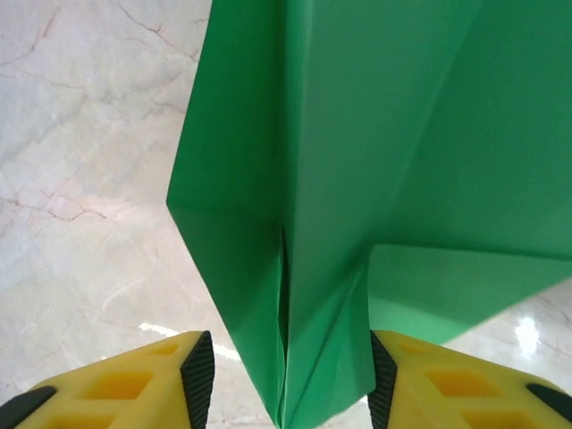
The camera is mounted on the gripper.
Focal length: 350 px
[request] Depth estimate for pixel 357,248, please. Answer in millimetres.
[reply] Depth: 99 millimeters.
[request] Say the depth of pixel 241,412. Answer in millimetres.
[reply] 156 millimeters, roughly.
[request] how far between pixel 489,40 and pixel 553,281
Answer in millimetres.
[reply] Estimated: 66 millimeters.
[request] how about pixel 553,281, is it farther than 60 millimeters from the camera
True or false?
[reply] True.
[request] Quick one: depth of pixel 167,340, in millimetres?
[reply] Estimated at 84 millimeters.
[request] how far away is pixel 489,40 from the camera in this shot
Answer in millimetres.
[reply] Roughly 83 millimeters.
